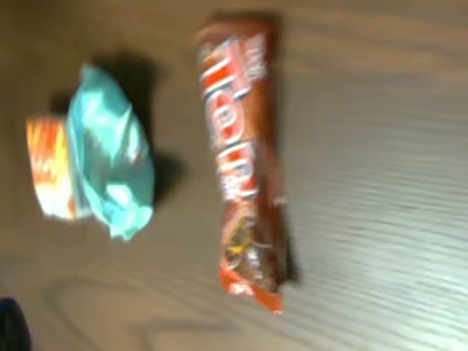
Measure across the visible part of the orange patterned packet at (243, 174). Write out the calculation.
Actual size ≈ 17.2 cm
Edges: (235, 17), (250, 295)
Size in pixels = √((250 − 235)² + (295 − 17)²) = 278 px
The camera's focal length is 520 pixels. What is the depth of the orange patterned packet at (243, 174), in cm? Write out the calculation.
Distance = focal length × actual size / size in pixels = 520 × 17.2 / 278 = 32.2 cm
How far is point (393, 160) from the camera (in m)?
0.286
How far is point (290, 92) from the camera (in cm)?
31.0
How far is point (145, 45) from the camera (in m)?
0.360
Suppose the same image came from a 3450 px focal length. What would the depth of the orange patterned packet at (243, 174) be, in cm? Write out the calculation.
Distance = focal length × actual size / size in pixels = 3450 × 17.2 / 278 = 213.5 cm
